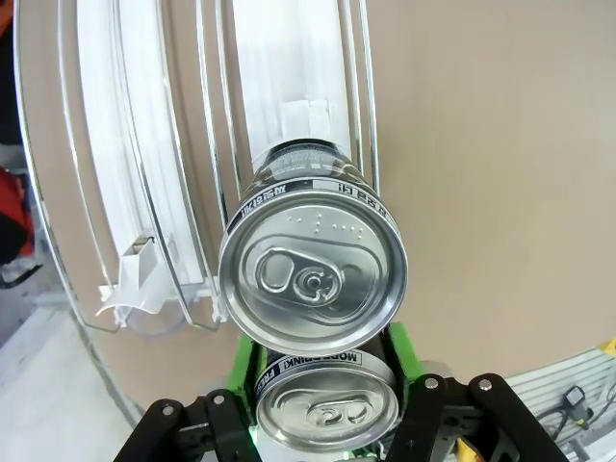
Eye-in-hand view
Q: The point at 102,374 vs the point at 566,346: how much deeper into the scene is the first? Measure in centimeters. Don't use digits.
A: One hundred twelve centimetres
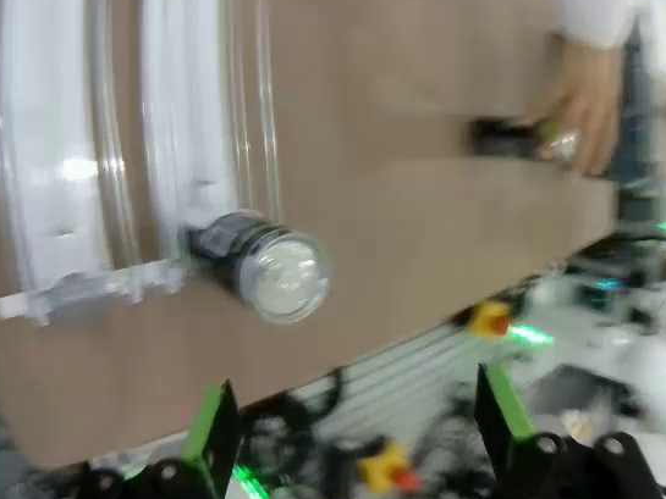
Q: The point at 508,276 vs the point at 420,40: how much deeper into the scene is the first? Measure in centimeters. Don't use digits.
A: Twenty centimetres
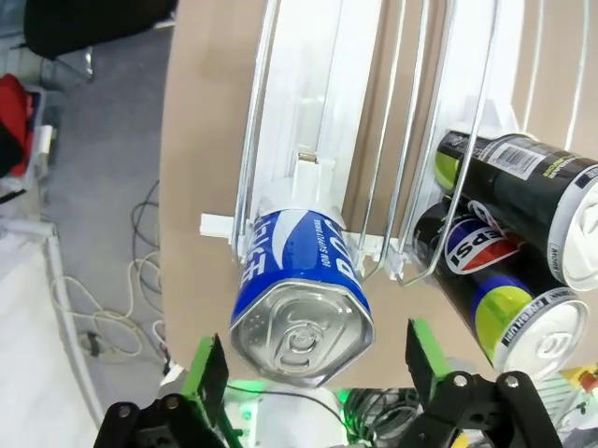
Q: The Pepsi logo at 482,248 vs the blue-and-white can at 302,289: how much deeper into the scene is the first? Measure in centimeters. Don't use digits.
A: Six centimetres
